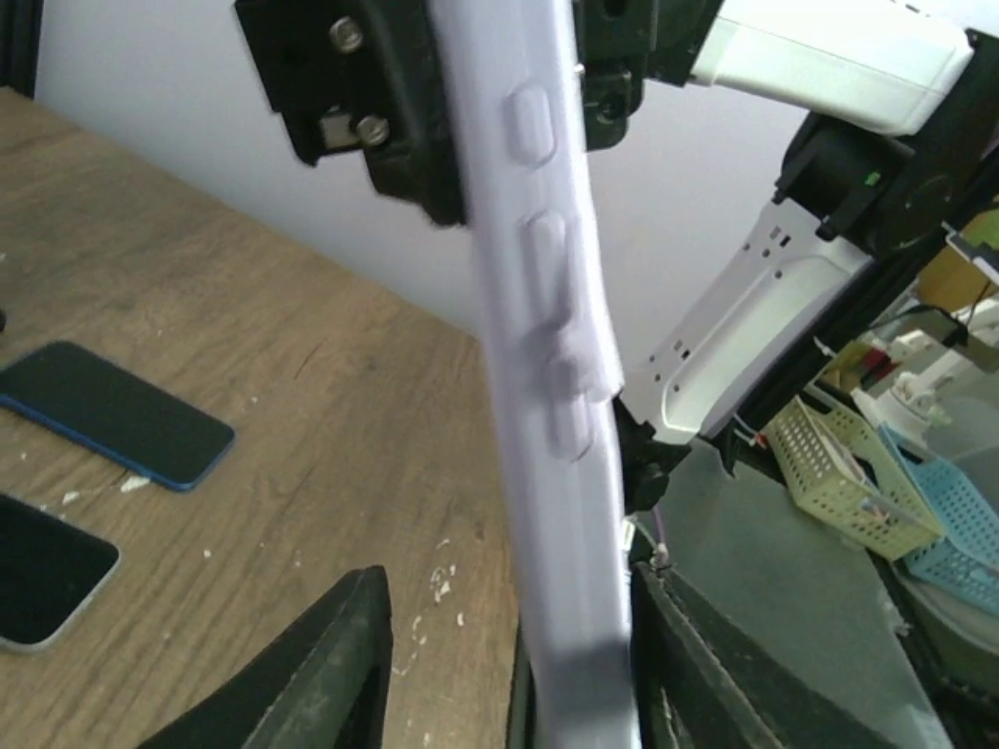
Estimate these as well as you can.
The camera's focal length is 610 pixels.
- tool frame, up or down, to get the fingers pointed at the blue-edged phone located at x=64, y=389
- down
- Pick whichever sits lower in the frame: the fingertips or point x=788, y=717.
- point x=788, y=717
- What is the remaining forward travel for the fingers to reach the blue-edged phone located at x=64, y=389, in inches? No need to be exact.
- 12 in
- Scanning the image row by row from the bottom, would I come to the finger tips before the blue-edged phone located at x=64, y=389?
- yes
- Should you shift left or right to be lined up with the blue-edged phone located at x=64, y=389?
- left
